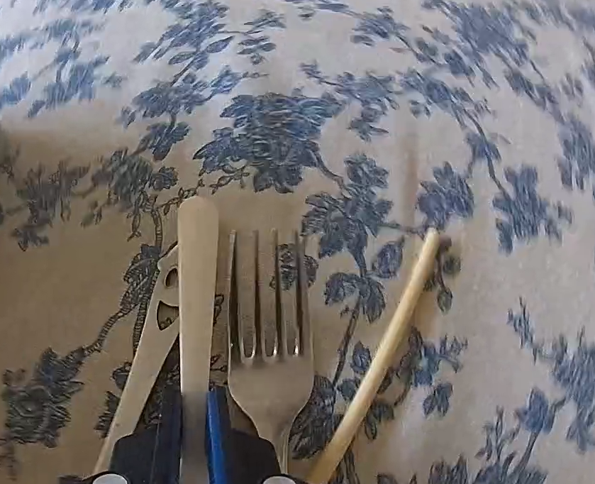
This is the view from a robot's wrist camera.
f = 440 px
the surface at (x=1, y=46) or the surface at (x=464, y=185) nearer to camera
the surface at (x=464, y=185)
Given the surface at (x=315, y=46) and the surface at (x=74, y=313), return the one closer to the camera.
the surface at (x=74, y=313)
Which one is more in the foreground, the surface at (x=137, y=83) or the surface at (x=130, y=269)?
the surface at (x=130, y=269)
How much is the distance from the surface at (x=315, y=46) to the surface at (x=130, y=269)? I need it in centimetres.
15.9 cm
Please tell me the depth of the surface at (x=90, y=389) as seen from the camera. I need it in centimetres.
12.3 cm
